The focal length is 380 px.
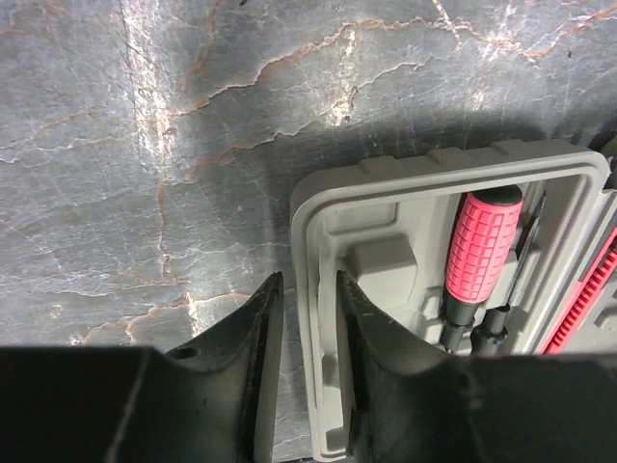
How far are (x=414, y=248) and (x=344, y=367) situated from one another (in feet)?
0.253

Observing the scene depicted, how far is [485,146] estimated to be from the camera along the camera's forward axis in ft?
0.496

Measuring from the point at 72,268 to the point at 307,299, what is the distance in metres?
0.092

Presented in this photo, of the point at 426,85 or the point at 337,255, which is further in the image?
the point at 337,255

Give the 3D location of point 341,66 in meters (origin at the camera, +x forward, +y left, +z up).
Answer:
(0.121, -0.009, 0.054)

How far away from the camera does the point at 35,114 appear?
0.365 feet

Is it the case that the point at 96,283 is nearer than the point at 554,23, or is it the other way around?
the point at 554,23

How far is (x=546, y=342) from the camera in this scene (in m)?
0.216

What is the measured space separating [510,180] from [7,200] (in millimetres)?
171

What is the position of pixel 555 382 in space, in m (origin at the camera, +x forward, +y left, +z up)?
(0.032, -0.021, -0.013)

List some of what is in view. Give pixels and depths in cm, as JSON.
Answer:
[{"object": "red screwdriver handle", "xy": [479, 241], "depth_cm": 14.8}, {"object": "rim wall", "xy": [311, 251], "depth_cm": 13.4}]

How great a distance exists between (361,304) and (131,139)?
89 millimetres

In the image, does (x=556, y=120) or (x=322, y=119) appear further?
(x=556, y=120)

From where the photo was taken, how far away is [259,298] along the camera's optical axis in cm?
11.3

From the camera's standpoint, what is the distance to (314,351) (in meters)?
0.165

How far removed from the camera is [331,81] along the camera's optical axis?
0.124 metres

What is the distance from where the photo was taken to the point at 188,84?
0.378ft

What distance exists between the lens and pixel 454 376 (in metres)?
0.034
